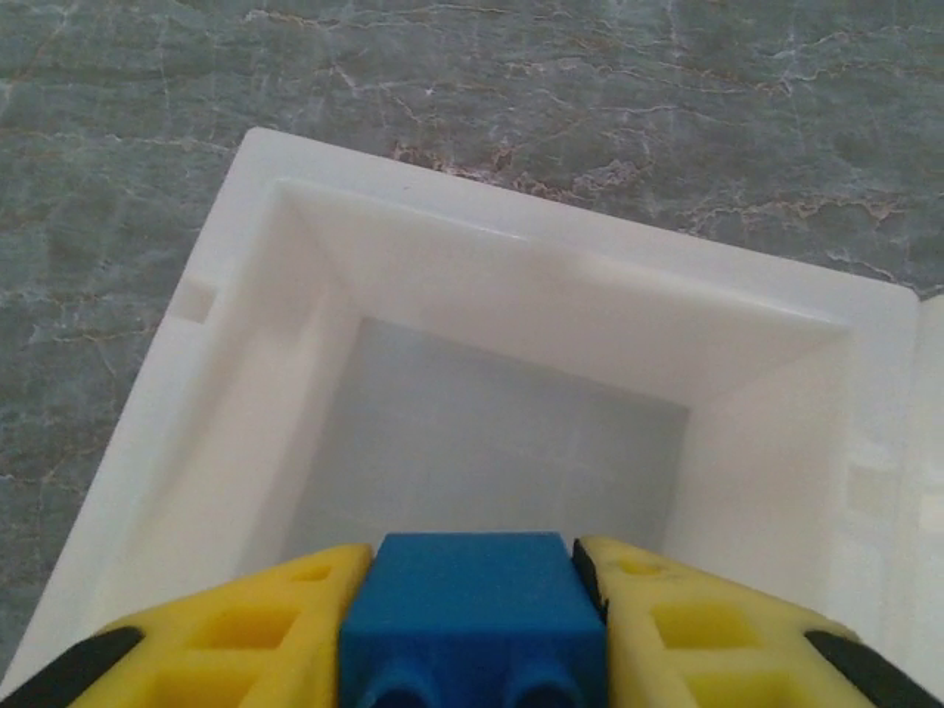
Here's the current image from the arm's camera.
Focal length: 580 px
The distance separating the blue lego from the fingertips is 1.7 cm.
